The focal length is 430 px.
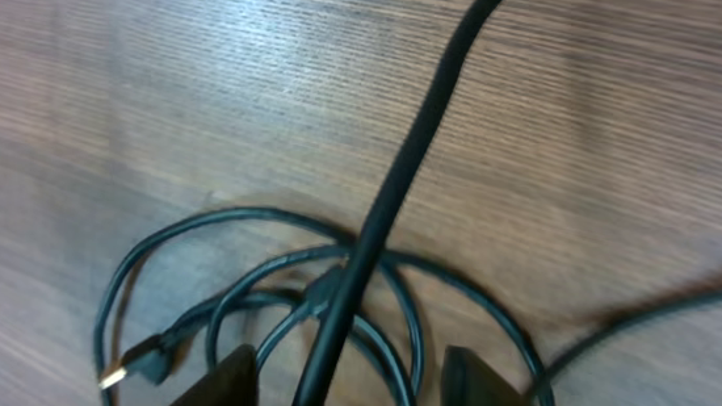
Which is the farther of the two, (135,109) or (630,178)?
(135,109)

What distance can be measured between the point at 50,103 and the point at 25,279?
0.113m

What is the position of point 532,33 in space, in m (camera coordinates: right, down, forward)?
(0.060, -0.059, 0.149)

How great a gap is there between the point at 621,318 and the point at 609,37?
10.0 cm

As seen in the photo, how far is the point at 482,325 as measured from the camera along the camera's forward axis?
0.174 metres

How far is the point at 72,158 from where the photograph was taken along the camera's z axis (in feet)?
0.740

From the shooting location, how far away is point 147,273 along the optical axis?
22.5 centimetres

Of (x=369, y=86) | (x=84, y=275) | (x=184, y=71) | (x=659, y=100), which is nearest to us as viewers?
(x=659, y=100)

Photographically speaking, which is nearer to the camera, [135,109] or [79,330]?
[135,109]

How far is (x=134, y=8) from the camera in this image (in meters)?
0.196

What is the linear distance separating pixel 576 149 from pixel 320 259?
112 mm

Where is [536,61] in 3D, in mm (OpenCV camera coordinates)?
(61, -50, 150)

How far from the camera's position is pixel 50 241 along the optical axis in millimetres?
243

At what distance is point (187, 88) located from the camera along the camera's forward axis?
0.196 m

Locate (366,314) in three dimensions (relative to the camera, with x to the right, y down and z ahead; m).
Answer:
(0.003, 0.050, 0.190)

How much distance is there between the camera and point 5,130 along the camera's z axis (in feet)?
0.778

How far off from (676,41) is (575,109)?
0.114 ft

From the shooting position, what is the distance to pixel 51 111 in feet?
0.735

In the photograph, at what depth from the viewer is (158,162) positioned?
0.684 feet

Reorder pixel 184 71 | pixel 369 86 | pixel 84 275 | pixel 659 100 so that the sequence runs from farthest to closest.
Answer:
pixel 84 275 > pixel 184 71 > pixel 369 86 > pixel 659 100

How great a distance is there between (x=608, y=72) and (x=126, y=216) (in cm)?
22.7

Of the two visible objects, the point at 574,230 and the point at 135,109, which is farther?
the point at 135,109

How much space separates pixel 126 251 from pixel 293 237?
101 millimetres
